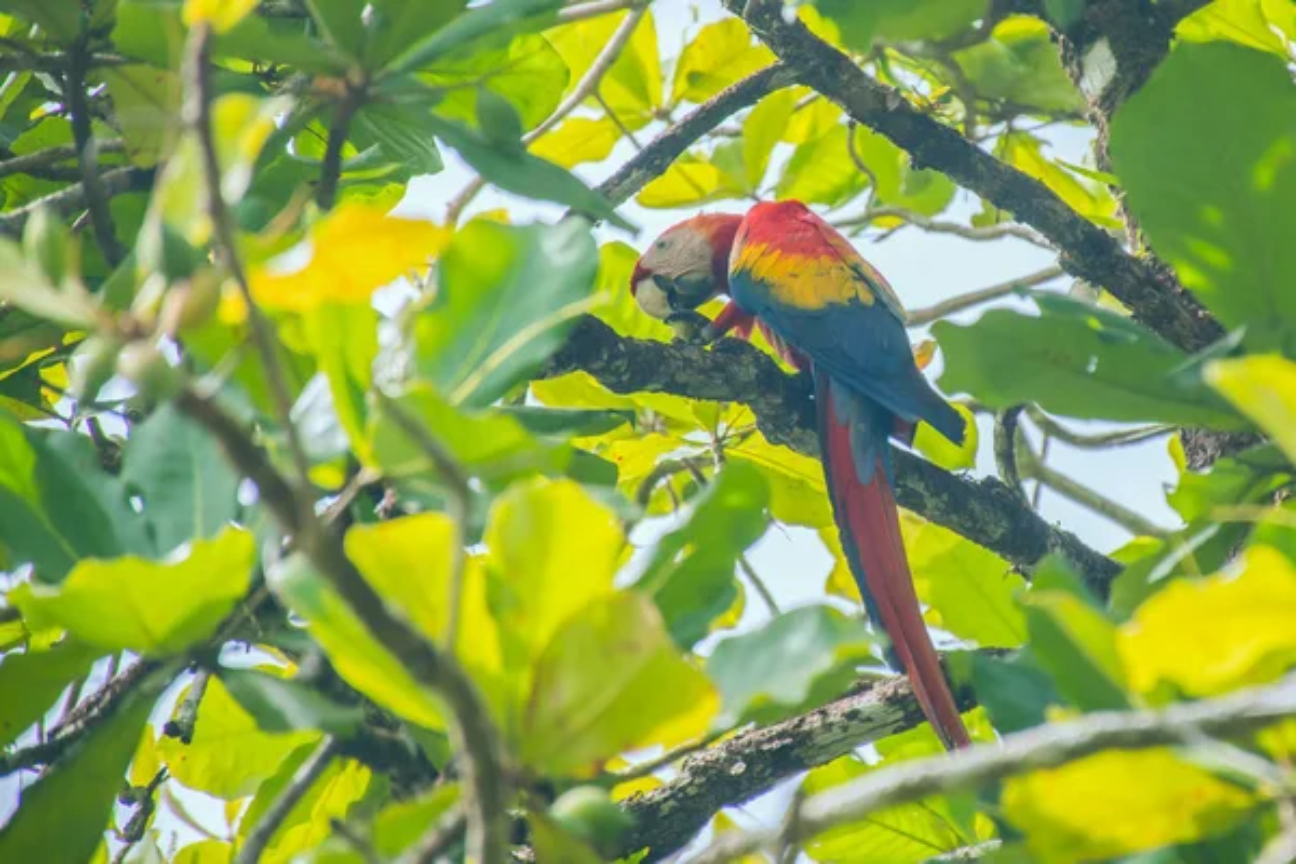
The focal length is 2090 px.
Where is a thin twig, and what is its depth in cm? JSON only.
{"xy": [227, 240], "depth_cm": 143.1}
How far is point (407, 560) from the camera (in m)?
1.595
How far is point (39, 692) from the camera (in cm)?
192.5
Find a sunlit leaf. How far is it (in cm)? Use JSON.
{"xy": [1076, 366], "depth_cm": 192.2}
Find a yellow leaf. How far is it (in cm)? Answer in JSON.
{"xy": [145, 597], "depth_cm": 168.9}
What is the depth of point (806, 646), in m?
1.679
